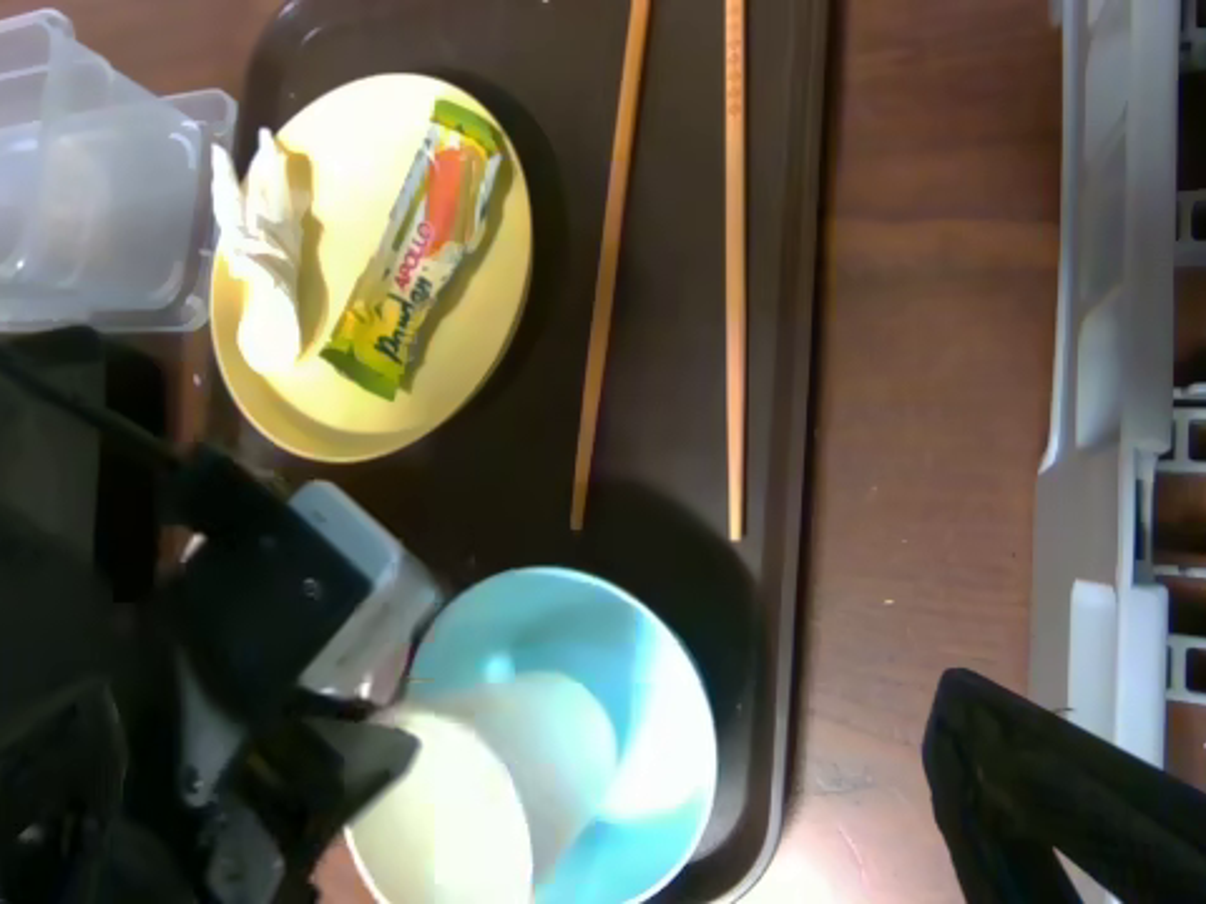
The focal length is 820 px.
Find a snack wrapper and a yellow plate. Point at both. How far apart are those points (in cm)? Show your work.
Snack wrapper: pixel (423, 264), depth ≈ 37.6 cm
Yellow plate: pixel (463, 377), depth ≈ 36.3 cm
Offset across the image ≈ 5.7 cm
Depth offset = 37.6 − 36.3 = 1.3 cm
Straight-line distance = √(offset across the image² + depth offset²) = √(5.7² + 1.3²) = 5.8 cm
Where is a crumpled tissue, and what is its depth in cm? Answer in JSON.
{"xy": [270, 239], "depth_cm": 39.4}
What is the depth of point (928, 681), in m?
0.28
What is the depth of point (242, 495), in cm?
19.6
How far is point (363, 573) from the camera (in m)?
0.19
